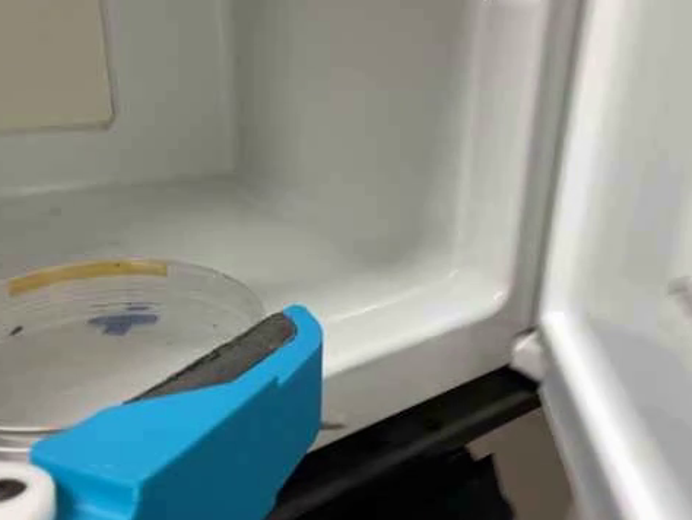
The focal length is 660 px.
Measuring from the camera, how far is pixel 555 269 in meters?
0.279

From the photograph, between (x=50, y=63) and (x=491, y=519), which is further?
(x=50, y=63)

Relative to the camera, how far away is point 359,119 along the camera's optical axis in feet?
1.139

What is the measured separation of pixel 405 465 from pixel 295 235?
148 mm

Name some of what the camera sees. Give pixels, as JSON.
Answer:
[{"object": "open incubator", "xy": [355, 95]}, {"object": "dish", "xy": [75, 364]}]

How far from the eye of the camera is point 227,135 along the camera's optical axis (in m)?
0.435

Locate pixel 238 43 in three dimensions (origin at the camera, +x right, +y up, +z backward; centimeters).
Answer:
(-6.7, 13.6, -41.5)

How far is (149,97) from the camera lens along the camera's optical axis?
407mm

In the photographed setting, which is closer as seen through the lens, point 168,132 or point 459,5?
point 459,5

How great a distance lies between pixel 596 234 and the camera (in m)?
0.259

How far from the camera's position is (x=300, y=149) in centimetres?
38.9

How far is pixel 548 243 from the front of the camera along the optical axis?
0.930 ft

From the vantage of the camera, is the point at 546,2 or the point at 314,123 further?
the point at 314,123

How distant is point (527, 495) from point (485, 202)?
0.453 ft

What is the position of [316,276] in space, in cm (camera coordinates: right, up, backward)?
(-1.5, -0.8, -32.4)

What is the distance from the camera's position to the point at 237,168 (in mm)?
445

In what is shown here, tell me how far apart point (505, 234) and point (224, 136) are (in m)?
0.219

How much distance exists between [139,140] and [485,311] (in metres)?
0.247
